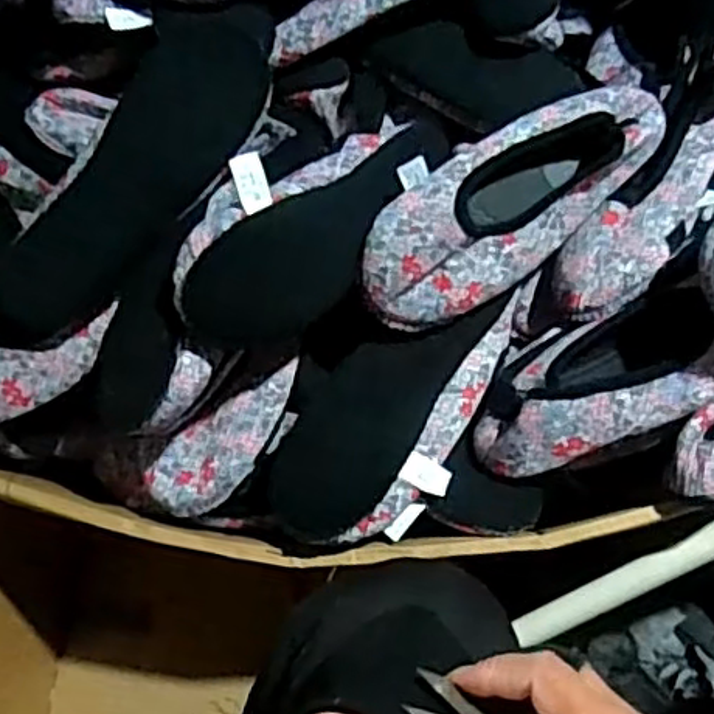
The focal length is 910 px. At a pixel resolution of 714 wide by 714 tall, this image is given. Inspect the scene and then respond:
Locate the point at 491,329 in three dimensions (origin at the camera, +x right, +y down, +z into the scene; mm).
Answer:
(101, -20, 671)

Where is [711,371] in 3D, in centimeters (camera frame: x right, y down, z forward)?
(24.3, 1.0, 60.2)

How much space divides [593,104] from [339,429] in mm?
298

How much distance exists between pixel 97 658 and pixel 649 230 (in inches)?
25.40

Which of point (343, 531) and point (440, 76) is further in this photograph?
point (440, 76)

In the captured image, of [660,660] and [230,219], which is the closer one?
[230,219]

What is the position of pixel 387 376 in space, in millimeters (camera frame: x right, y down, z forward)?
(23, 15, 665)

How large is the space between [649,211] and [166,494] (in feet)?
1.341

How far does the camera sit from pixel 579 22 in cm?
80.0

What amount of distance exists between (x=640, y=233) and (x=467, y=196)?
0.436 ft

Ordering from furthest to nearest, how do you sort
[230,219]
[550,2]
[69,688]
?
[69,688] > [550,2] > [230,219]

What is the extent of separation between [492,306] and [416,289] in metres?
0.066

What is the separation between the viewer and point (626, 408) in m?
0.610

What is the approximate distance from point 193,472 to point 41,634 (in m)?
0.318

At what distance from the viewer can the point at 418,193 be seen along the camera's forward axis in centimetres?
64.8

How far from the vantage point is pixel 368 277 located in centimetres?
64.2

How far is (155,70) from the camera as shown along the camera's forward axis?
67.4 cm

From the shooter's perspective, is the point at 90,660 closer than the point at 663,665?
No

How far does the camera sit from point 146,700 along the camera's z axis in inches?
33.89

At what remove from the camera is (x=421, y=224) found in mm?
637

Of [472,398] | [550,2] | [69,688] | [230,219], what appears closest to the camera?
[230,219]

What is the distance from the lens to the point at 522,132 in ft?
2.135

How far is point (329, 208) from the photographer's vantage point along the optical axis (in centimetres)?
63.5
